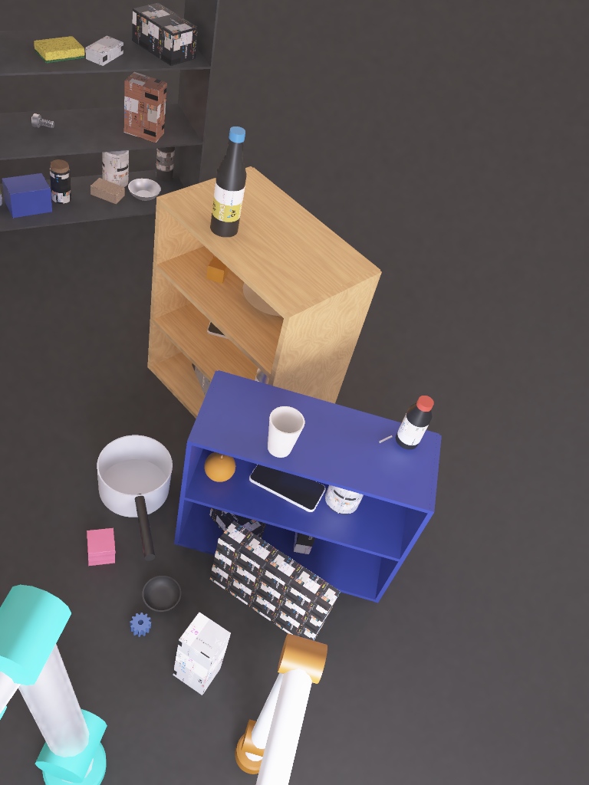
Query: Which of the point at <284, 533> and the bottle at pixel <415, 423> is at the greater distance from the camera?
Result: It's the point at <284, 533>.
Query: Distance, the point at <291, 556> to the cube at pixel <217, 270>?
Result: Roughly 68 cm in a straight line.
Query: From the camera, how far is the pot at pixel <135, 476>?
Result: Its depth is about 177 cm.
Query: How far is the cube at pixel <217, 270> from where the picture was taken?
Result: Looks like 170 cm.
